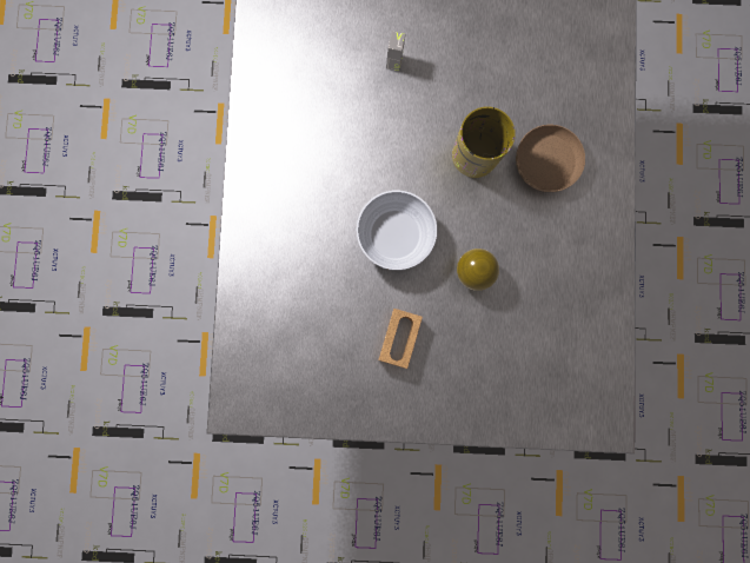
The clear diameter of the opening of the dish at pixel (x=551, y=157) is 11.1cm.
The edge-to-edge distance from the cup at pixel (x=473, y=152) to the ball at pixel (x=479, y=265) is 12.6cm.
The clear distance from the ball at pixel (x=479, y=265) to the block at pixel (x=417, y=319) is 8.5cm.
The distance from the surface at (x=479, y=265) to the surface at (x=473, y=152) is 20.9cm.
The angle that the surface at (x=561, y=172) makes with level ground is 0 deg.
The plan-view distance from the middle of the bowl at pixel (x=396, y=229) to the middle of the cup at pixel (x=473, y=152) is 19.4cm.
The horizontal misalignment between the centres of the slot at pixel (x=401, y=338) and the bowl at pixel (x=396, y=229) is 17.4cm.
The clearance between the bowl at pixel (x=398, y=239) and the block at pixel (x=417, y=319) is 6.2cm.
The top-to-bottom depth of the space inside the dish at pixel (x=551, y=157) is 2.3cm.
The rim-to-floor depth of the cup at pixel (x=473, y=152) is 11.1cm.
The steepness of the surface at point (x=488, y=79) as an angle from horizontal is 0 deg.
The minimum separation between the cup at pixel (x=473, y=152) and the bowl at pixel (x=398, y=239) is 8.9cm.
